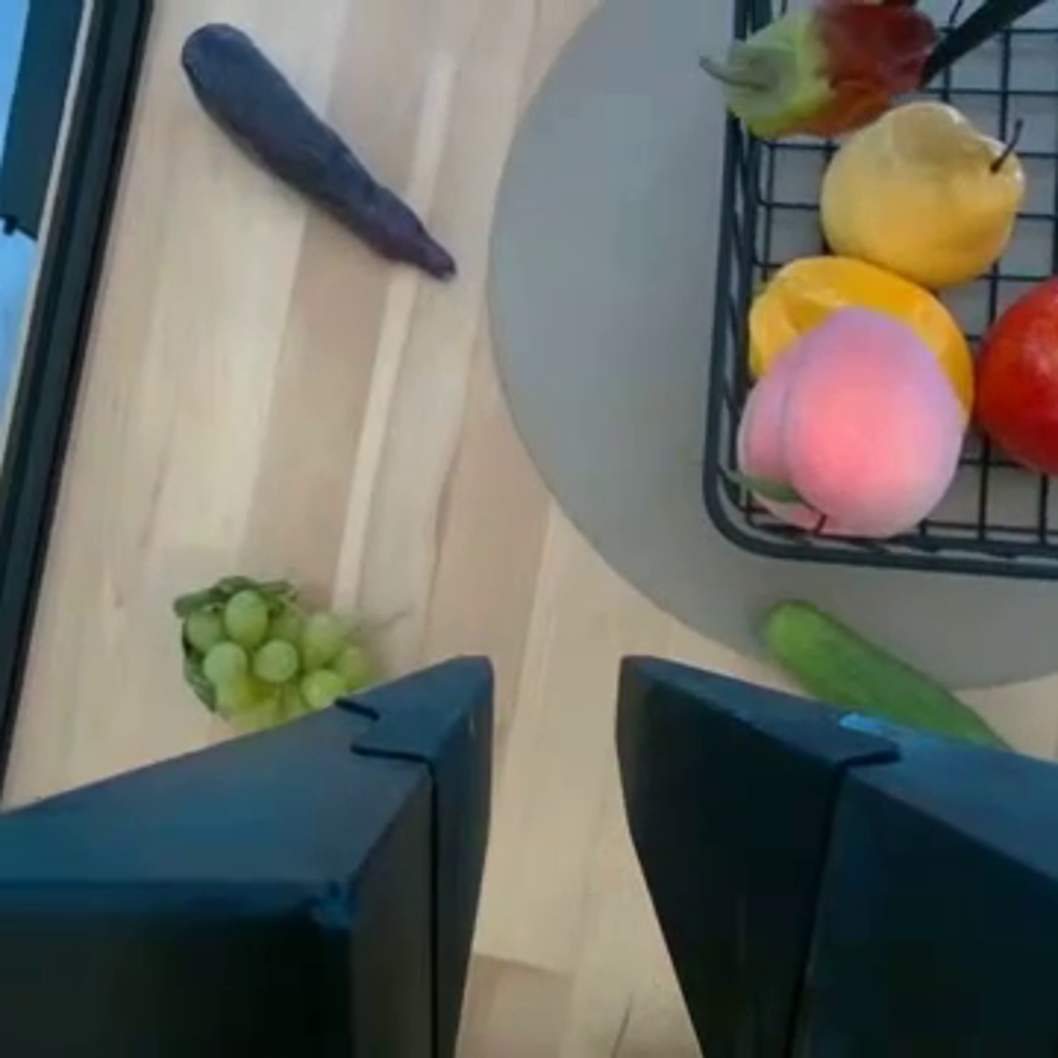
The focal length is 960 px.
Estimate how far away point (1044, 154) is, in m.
0.43
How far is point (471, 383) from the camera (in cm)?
45.4
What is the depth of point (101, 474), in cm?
47.2
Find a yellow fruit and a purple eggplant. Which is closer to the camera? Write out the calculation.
Yellow fruit: pixel (924, 180), depth ≈ 37.2 cm
Purple eggplant: pixel (251, 101), depth ≈ 44.2 cm
Comparison: 37.2 < 44.2
Answer: yellow fruit
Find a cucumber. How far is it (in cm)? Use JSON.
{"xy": [847, 671], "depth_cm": 39.3}
